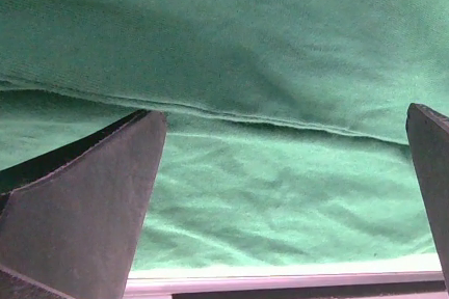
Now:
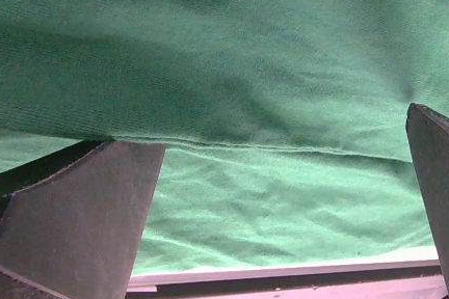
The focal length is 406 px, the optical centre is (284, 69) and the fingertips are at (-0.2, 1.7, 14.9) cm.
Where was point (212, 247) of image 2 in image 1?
[224, 240]
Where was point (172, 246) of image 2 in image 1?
[183, 239]
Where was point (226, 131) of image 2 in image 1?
[234, 101]
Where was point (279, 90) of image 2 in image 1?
[284, 63]
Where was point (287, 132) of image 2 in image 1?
[294, 105]
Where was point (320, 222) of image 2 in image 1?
[333, 216]
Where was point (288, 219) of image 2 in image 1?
[300, 212]
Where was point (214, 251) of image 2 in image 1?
[226, 245]
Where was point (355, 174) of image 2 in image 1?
[366, 158]
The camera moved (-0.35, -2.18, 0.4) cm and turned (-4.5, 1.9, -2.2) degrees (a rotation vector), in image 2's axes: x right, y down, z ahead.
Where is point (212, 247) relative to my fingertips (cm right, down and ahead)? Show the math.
Same point in image 1: (224, 240)
Lens distortion: small
Without the rotation = (224, 240) rotated by (4.5, -1.9, 2.2) degrees = (206, 202)
Disparity in y = 202 − 247 = -45 px
Pixels from centre = 202 − 69 = 133 px
Depth = (focal length × move down − pixels from centre × move ahead) / disparity = (406 × (-2.18) − 133 × 0.4) / (-45) = (-885.08 − 53.2) / (-45) = -938.28 / (-45) = 20.9 cm
Right of the camera = (x − centre x) × depth / focal length = (212 − 284) × 20.9 / 406 = -3.7 cm
Down from the camera = (y − centre y) × depth / focal length = (247 − 69) × 20.9 / 406 = 9.2 cm
From the fingertips = (right, down, depth) − fingertips = (-3.7, 9.2, 20.9) − (-0.2, 1.7, 14.9) = (-3.5, 7.5, 6.0) cm
Between the fingers? no
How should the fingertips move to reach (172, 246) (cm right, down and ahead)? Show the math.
Same point in image 1: (183, 239)
Lens distortion: small
Without the rotation = (183, 239) rotated by (4.5, -1.9, 2.2) degrees = (166, 200)
Disparity in y = 200 − 246 = -46 px
Pixels from centre = 200 − 69 = 131 px
Depth = (focal length × move down − pixels from centre × move ahead) / disparity = (406 × (-2.18) − 131 × 0.4) / (-46) = (-885.08 − 52.4) / (-46) = -937.48 / (-46) = 20.4 cm
Right of the camera = (x − centre x) × depth / focal length = (172 − 284) × 20.4 / 406 = -5.6 cm
Down from the camera = (y − centre y) × depth / focal length = (246 − 69) × 20.4 / 406 = 8.9 cm
From the fingertips = (right, down, depth) − fingertips = (-5.6, 8.9, 20.4) − (-0.2, 1.7, 14.9) = (-5.4, 7.2, 5.5) cm
Between the fingers? no
